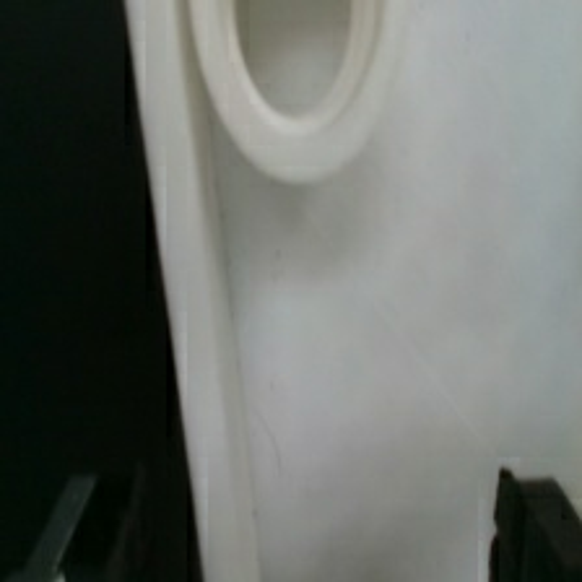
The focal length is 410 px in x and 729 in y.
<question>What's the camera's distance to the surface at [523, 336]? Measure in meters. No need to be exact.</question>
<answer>0.10</answer>
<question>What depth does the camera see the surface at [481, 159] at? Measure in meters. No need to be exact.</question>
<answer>0.09</answer>
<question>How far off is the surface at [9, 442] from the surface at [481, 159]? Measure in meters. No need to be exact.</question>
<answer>0.12</answer>
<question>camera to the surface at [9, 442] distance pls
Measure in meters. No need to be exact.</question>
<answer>0.10</answer>
